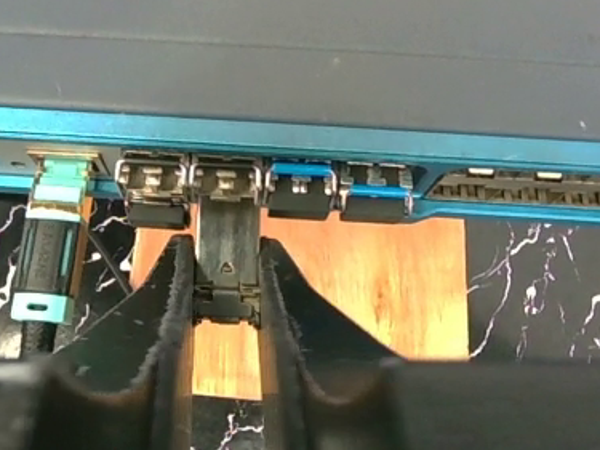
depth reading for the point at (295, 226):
43 centimetres
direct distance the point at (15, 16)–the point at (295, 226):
32 centimetres
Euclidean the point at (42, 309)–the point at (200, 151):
5 centimetres
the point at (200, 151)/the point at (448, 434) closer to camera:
The point at (448, 434)
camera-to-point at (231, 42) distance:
12 centimetres
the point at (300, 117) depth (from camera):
11 centimetres
